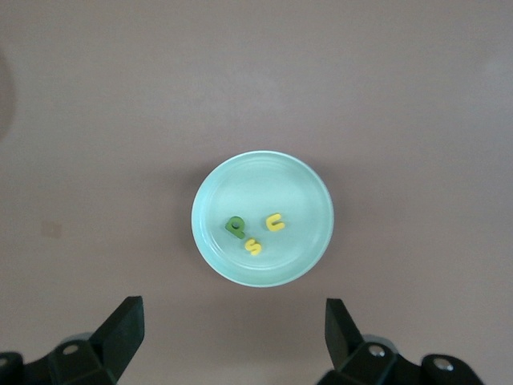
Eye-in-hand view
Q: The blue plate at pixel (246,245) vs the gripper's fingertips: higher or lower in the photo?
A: Higher.
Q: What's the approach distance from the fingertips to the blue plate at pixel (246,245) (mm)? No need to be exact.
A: Around 295 mm.
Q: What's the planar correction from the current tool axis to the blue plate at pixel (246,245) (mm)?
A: Left 4 mm, down 51 mm.
